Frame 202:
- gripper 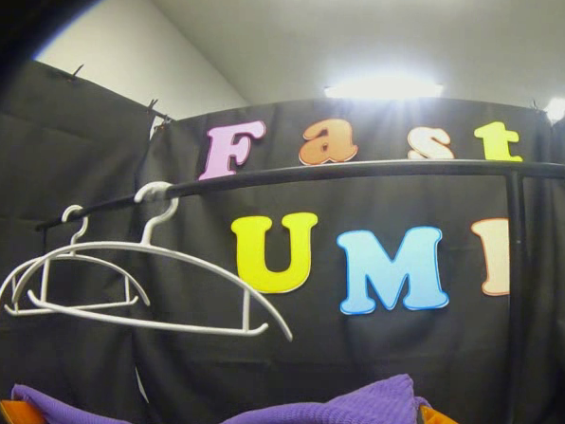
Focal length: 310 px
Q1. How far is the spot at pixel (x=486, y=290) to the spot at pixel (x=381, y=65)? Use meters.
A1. 2.45 m

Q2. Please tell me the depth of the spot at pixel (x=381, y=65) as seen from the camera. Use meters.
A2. 2.43 m

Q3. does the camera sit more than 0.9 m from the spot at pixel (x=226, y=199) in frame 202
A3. yes

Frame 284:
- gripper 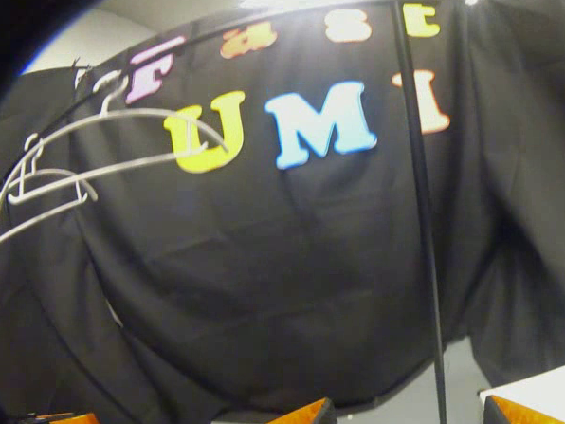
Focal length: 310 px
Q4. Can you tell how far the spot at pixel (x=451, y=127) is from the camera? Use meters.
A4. 1.05 m

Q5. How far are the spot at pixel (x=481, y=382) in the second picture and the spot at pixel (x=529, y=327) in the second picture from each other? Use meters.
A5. 0.41 m

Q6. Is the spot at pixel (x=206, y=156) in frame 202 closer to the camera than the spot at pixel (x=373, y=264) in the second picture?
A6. no

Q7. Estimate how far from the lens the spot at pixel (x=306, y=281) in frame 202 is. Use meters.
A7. 1.05 m

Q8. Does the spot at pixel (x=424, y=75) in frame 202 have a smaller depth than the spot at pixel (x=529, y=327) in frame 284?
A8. no

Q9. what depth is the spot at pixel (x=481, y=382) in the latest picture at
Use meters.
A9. 0.94 m

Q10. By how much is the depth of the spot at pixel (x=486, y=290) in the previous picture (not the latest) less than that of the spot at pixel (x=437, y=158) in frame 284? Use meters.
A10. 0.23 m

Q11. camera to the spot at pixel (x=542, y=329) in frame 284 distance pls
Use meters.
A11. 0.71 m

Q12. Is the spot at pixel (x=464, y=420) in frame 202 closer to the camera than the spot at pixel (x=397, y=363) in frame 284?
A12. yes

